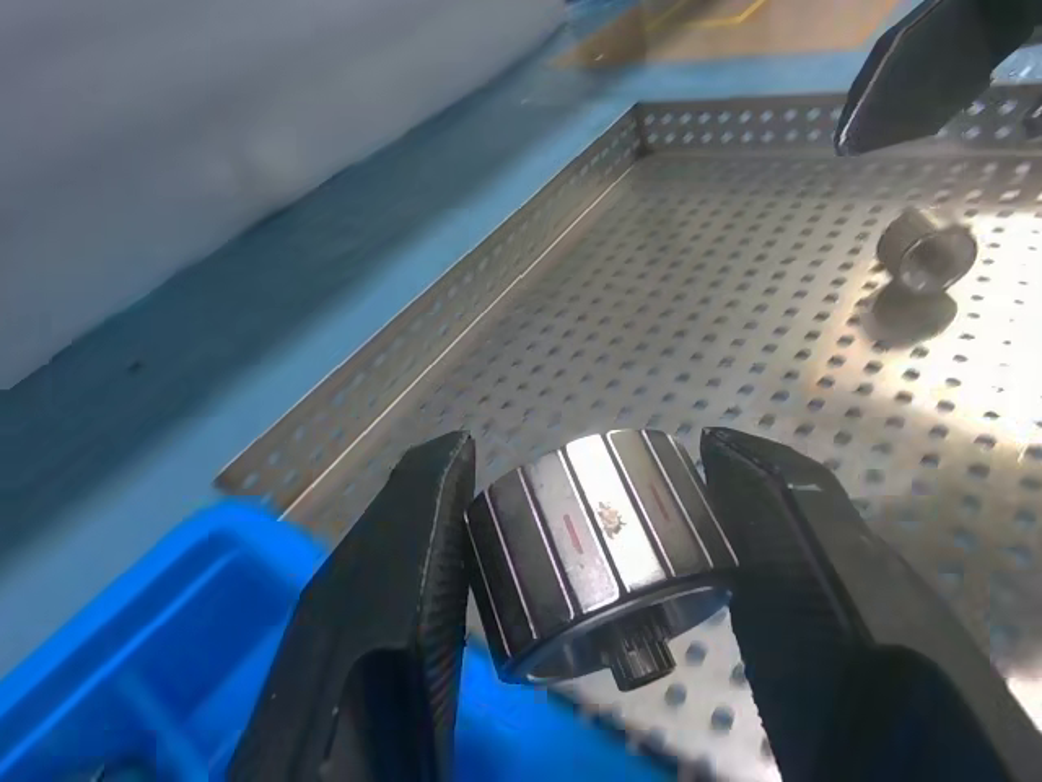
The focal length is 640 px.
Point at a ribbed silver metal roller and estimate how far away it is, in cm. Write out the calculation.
Pixel: (603, 554)
Edges: (483, 621), (712, 515)
Size in the image = √((712 - 483)² + (621 - 515)²) = 252 px
Real size ≈ 3.5 cm
Distance = focal length · real size / size in the image = 640 · 3.5 / 252 = 8.9 cm
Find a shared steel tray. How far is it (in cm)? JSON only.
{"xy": [689, 284], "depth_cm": 35.3}
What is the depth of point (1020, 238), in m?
0.301
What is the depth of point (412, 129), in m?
0.699
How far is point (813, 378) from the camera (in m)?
0.274
